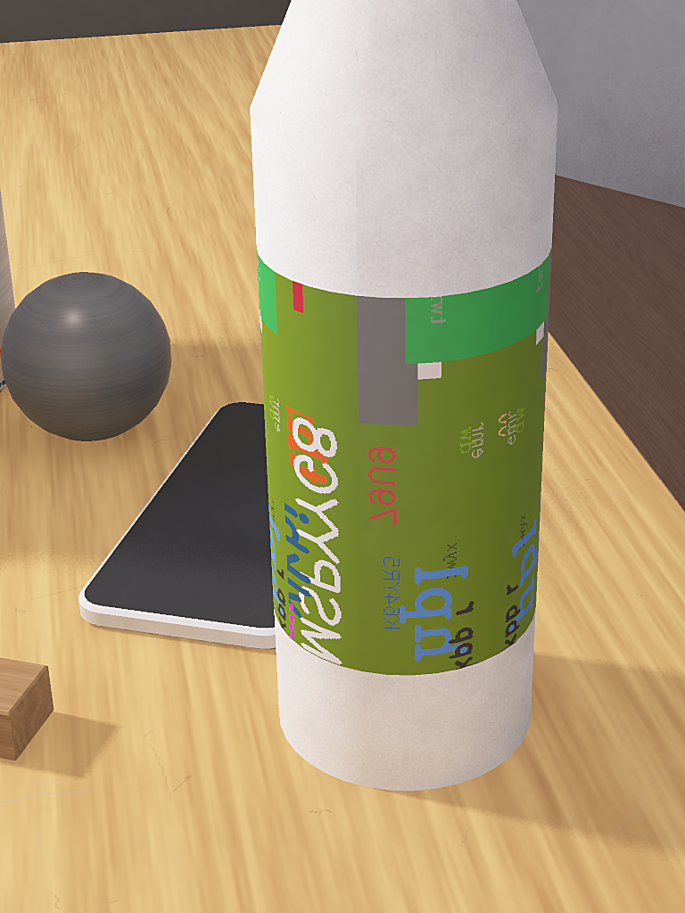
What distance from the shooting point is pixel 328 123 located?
1.208 feet

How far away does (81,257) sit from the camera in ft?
2.70

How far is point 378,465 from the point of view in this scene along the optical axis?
40.4 cm

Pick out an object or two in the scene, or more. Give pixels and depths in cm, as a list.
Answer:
- ball [86, 356]: 60.2 cm

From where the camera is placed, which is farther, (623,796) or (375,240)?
(623,796)

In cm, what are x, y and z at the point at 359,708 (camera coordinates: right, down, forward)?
(0.5, 6.9, 44.2)

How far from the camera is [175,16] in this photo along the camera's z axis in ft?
4.06

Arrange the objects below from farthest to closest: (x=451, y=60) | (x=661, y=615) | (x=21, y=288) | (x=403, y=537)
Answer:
1. (x=21, y=288)
2. (x=661, y=615)
3. (x=403, y=537)
4. (x=451, y=60)

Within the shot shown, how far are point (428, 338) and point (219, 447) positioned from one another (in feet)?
0.80

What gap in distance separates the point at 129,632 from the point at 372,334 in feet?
0.59

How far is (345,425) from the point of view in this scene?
401 millimetres

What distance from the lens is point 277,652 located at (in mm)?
466

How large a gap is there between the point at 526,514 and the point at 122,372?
227mm

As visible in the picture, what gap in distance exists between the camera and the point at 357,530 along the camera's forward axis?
415 mm

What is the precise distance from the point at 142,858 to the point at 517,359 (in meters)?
0.17

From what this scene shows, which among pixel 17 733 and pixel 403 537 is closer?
pixel 403 537

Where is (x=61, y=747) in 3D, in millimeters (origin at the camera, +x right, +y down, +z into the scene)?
(-83, 86, 473)

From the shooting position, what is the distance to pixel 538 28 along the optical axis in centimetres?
299.4
